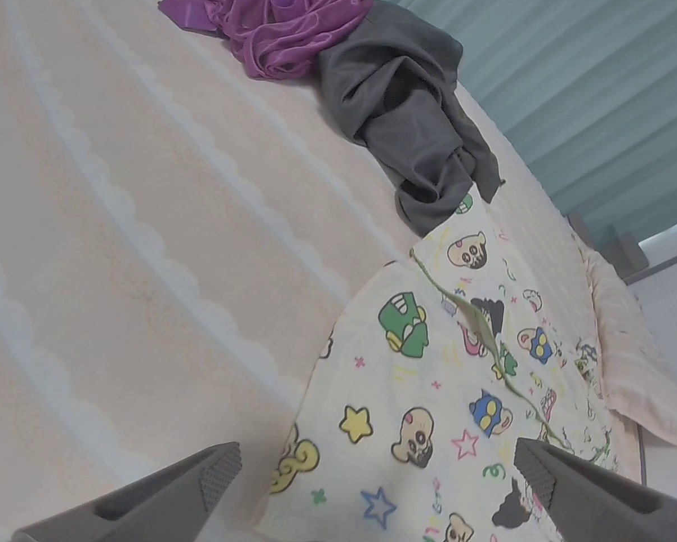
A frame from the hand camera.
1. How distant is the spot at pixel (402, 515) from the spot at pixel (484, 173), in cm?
Around 45.0 cm.
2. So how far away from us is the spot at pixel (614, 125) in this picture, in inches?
Around 36.4 in.
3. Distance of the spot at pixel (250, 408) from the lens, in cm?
Around 13.1 cm.
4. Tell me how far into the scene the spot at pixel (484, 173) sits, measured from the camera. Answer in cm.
Around 41.2 cm.
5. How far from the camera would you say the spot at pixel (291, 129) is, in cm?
Around 25.3 cm.
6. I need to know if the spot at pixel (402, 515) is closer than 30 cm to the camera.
Yes.
